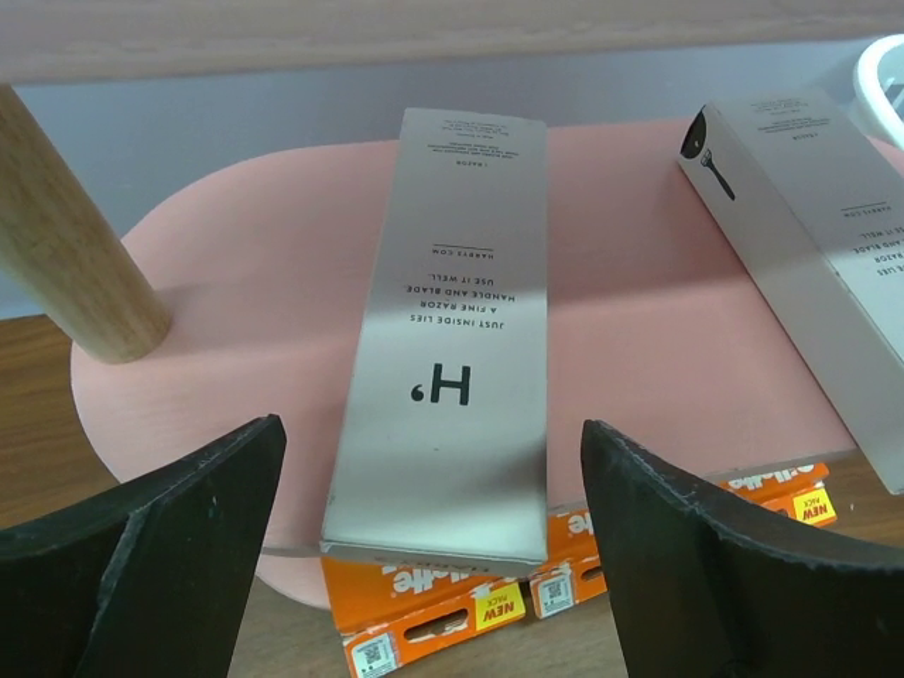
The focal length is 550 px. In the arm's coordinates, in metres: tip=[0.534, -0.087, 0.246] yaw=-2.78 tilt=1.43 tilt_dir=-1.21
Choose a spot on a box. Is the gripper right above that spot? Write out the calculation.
Box: pixel (438, 488)
Going straight down, the gripper lands at: (430, 434)
Offset right in the image ≈ 0.002 m
Offset up in the image ≈ -0.014 m
Image right, in the arm's axes = (cos(yaw), sin(yaw)) = (cos(-2.78), sin(-2.78)) = (-0.935, -0.354)
Image up, in the arm's axes = (-sin(yaw), cos(yaw)) = (0.354, -0.935)
Move = offset right * image right + offset up * image up = 0.002 * (-0.935, -0.354) + (-0.014) * (0.354, -0.935) = (-0.007, 0.012) m
Target = tip + move = (0.534, -0.087) + (-0.007, 0.012) = (0.527, -0.075) m
Distance to move = sqrt((-0.007)^2 + 0.012^2) = 0.014 m
Lined up (within 0.02 m)? 0.014 < 0.02, so yes
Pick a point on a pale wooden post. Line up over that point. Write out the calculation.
Pale wooden post: pixel (61, 247)
Going straight down, the gripper lands at: (430, 434)
Offset right in the image ≈ -0.101 m
Offset up in the image ≈ 0.043 m
Image right, in the arm's axes = (cos(yaw), sin(yaw)) = (cos(-2.78), sin(-2.78)) = (-0.935, -0.354)
Image up, in the arm's axes = (-sin(yaw), cos(yaw)) = (0.354, -0.935)
Move = offset right * image right + offset up * image up = -0.101 * (-0.935, -0.354) + 0.043 * (0.354, -0.935) = (0.110, -0.004) m
Target = tip + move = (0.534, -0.087) + (0.110, -0.004) = (0.644, -0.091) m
Distance to move = sqrt(0.110^2 + (-0.004)^2) = 0.110 m
Lined up to begin with (within 0.02 m)? 0.110 >= 0.02, so no
